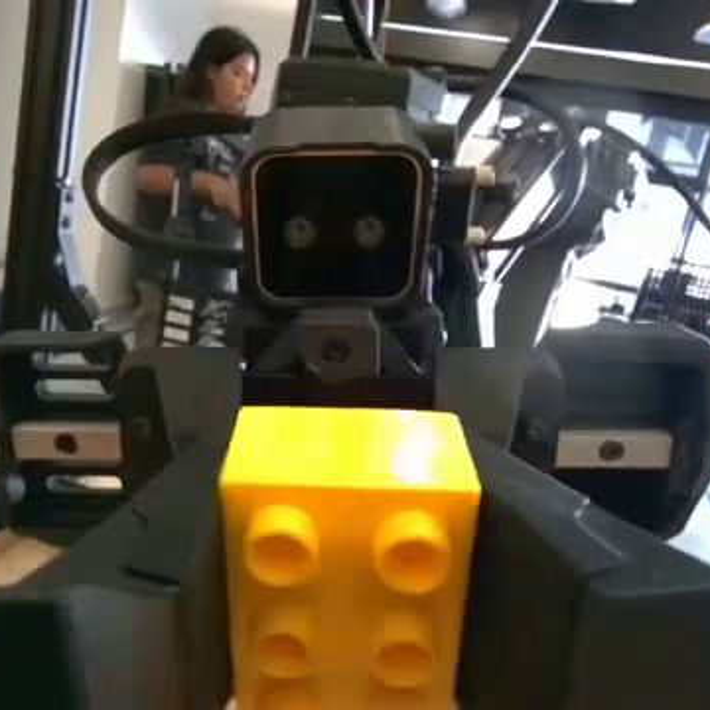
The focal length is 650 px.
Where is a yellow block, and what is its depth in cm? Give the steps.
Position in the image: (350, 482)
Edges: (227, 559), (468, 559)
Apparent size = 468 - 227 = 241 px
True size ≈ 3.0 cm
Distance = focal length × true size / apparent size = 650 × 3.0 / 241 = 8.1 cm
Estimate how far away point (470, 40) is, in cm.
380.6
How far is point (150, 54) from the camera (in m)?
3.492
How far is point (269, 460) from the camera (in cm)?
7.9
